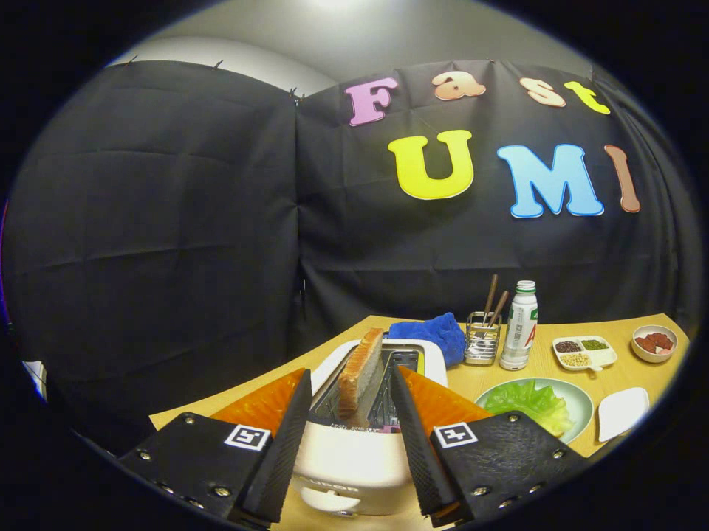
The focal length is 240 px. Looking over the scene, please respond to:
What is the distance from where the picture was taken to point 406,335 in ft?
1.70

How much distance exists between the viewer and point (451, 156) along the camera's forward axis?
2.370 ft

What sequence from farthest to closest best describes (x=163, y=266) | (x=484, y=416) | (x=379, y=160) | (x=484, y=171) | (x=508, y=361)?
(x=379, y=160) → (x=484, y=171) → (x=163, y=266) → (x=508, y=361) → (x=484, y=416)

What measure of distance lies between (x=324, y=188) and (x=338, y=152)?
0.20 m

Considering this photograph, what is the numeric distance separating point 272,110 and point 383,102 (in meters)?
0.51

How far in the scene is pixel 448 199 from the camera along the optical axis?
74.9cm

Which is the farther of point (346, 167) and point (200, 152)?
point (346, 167)

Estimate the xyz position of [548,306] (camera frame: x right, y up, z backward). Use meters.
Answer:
(0.637, -0.146, -0.594)

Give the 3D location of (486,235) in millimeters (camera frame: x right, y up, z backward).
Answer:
(426, 115, -696)

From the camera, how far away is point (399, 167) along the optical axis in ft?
2.69

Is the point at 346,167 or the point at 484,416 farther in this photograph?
the point at 346,167

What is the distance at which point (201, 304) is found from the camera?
2.154ft

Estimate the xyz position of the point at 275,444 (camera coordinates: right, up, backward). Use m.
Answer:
(-0.028, -0.071, -0.058)

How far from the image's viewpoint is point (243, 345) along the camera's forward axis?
30.85 inches

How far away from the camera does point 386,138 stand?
0.83m

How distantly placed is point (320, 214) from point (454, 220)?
21.41 inches

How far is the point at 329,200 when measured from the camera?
0.97 m

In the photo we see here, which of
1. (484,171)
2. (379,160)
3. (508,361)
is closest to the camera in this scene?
(508,361)

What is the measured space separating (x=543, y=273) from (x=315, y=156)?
3.424ft

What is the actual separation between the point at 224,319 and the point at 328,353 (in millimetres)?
417

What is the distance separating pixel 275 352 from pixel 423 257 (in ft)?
2.42

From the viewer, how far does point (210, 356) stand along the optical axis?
2.154ft

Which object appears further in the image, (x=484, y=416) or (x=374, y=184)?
(x=374, y=184)
